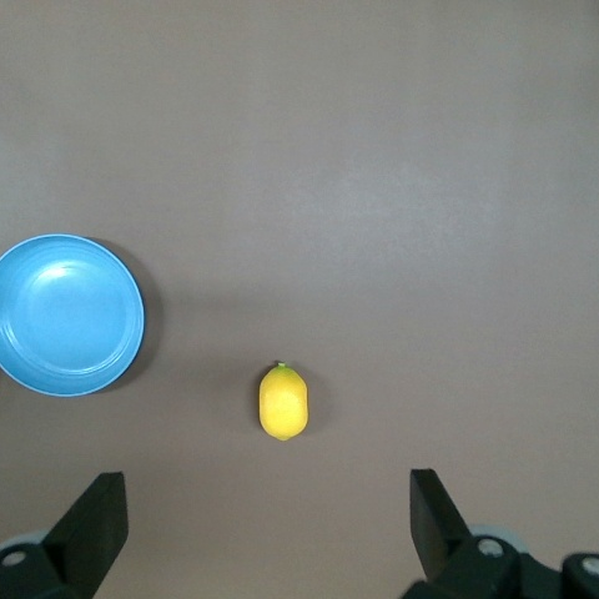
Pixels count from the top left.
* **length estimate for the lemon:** 9 centimeters
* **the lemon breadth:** 5 centimeters
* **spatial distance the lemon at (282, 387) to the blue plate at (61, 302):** 29 centimeters
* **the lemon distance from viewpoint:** 56 centimeters
